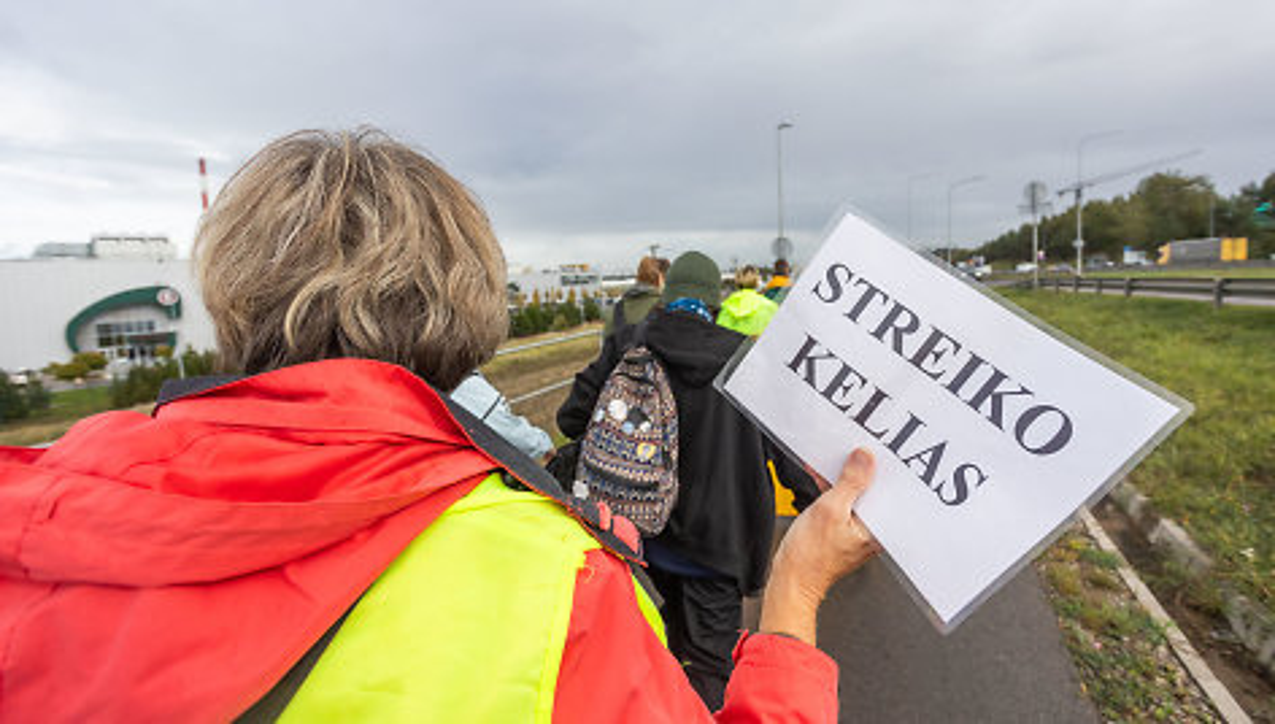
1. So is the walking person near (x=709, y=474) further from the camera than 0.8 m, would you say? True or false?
true
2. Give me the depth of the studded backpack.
1.85 m
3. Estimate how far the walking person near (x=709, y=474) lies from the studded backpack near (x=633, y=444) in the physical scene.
0.26 m
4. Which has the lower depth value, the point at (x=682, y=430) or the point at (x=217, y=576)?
the point at (x=217, y=576)
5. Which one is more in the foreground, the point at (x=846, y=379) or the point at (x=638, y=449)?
the point at (x=846, y=379)
